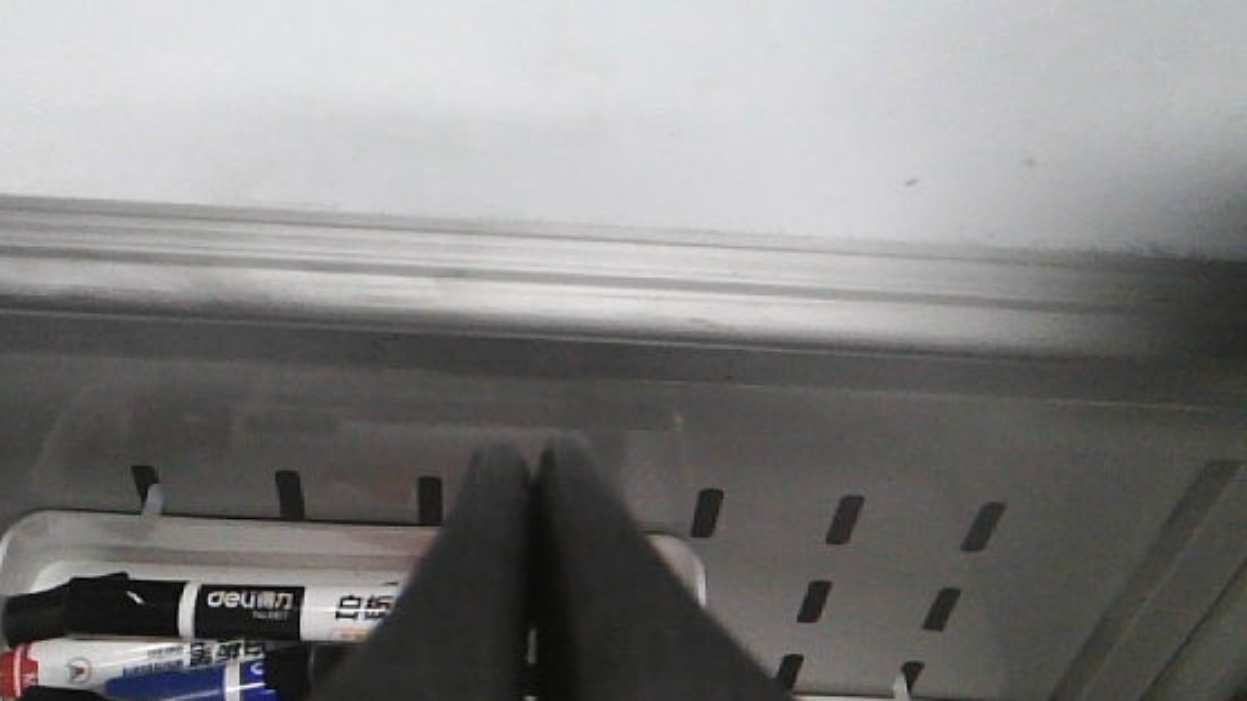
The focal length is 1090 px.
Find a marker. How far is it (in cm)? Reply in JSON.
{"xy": [334, 608], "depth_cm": 29.8}
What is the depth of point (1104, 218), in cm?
20.2
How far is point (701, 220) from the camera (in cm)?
20.2
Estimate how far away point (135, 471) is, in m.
0.308
